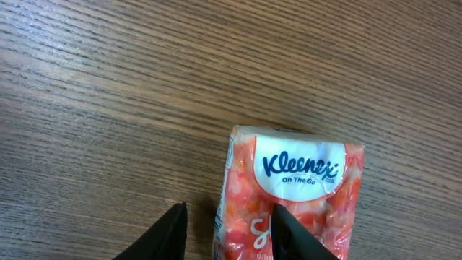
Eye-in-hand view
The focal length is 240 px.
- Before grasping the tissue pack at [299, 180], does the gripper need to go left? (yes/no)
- no
